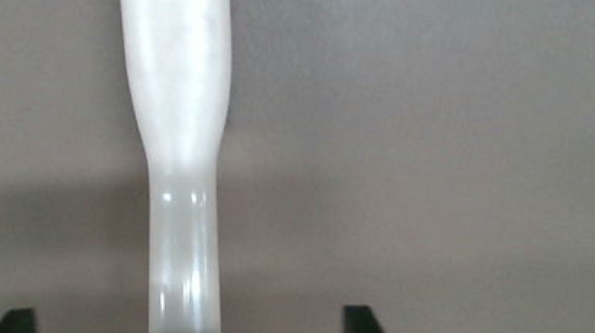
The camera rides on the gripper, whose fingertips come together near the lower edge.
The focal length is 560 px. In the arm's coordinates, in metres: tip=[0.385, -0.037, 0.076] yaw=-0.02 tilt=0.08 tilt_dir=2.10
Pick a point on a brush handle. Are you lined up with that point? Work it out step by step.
Brush handle: pixel (174, 59)
Where the gripper would land: (200, 283)
Error right in the picture ≈ -0.009 m
Error up in the picture ≈ 0.079 m
Picture right, in the arm's axes = (cos(yaw), sin(yaw)) = (cos(-0.02), sin(-0.02)) = (1.000, -0.020)
Picture up, in the arm's axes = (-sin(yaw), cos(yaw)) = (0.020, 1.000)
Move = error right × picture right + error up × picture up = -0.009 × (1.000, -0.020) + 0.079 × (0.020, 1.000) = (-0.007, 0.079) m
Goal = tip + move = (0.385, -0.037) + (-0.007, 0.079) = (0.378, 0.042) m
Distance to move = √((-0.007)² + 0.079²) = 0.079 m
Lined up (within 0.02 m)? 0.079 ≥ 0.02, so no
